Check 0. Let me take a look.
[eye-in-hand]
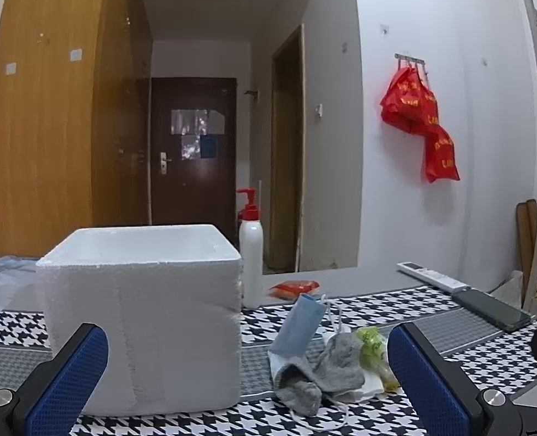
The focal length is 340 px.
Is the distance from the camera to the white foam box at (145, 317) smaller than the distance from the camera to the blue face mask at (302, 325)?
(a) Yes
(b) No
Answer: a
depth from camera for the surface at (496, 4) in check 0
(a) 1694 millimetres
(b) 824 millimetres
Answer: a
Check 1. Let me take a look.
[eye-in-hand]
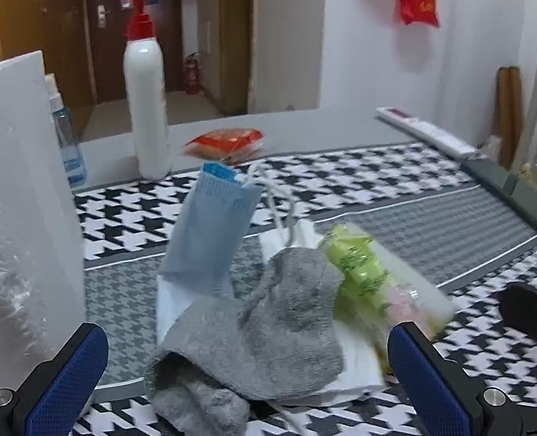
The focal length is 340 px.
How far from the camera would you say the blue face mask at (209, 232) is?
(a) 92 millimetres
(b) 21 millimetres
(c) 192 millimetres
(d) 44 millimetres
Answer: c
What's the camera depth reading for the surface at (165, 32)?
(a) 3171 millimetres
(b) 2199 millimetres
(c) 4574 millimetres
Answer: a
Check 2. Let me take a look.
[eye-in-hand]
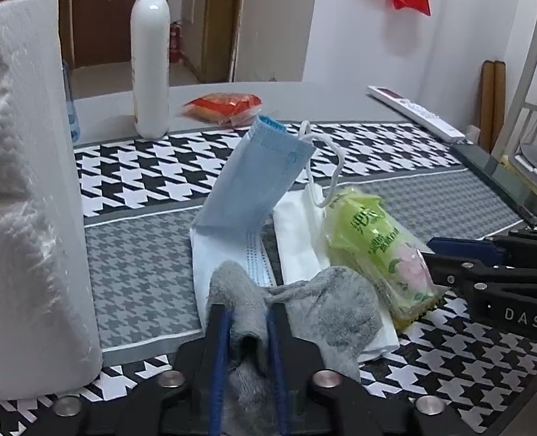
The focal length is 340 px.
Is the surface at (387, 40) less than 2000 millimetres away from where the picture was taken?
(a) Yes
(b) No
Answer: a
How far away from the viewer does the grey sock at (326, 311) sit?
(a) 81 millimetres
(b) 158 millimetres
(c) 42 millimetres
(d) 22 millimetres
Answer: b
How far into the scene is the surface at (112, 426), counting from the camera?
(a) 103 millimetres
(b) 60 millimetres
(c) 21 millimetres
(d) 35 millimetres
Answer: b
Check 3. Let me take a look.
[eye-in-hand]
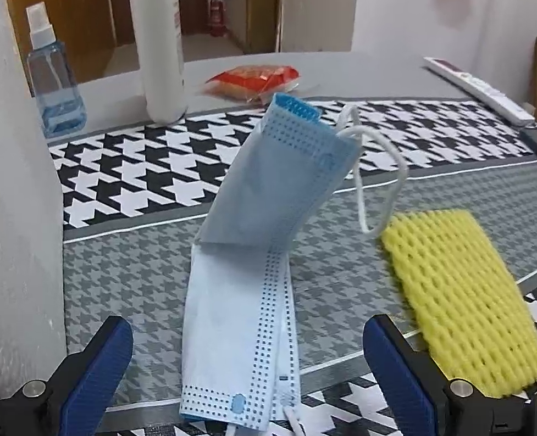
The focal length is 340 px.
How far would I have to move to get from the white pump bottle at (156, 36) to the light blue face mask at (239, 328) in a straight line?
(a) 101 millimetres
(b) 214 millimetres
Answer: b
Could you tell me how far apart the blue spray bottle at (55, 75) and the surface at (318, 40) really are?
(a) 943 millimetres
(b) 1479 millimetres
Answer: b
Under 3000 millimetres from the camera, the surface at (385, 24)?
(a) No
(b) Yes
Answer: b
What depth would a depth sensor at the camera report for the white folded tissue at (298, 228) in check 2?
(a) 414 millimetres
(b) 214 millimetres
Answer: b
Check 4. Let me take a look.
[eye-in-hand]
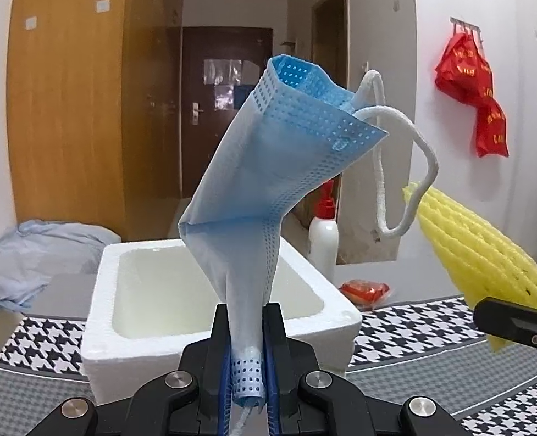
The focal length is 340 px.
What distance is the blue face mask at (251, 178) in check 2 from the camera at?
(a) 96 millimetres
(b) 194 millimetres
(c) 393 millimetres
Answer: b
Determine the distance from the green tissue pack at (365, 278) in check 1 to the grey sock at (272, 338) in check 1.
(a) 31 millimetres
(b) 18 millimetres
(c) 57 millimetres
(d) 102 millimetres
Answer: c
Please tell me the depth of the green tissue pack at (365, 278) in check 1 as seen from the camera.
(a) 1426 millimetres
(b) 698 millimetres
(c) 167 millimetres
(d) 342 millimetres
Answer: c
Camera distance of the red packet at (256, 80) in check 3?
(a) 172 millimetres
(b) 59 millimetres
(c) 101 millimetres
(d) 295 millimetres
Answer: d
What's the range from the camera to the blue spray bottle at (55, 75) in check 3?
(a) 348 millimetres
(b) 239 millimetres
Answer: b
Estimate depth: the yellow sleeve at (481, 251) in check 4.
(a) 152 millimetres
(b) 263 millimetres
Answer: a
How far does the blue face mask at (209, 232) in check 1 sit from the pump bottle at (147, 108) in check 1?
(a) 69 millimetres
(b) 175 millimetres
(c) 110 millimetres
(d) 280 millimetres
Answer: b
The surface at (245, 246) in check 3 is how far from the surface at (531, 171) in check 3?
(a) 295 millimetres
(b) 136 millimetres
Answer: a
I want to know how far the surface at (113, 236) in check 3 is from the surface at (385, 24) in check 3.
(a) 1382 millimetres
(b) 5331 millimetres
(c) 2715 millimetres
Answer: a
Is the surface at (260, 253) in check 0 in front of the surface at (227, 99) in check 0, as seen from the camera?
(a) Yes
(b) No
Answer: a
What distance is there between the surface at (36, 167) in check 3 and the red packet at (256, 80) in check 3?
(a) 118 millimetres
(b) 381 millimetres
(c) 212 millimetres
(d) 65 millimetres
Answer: c
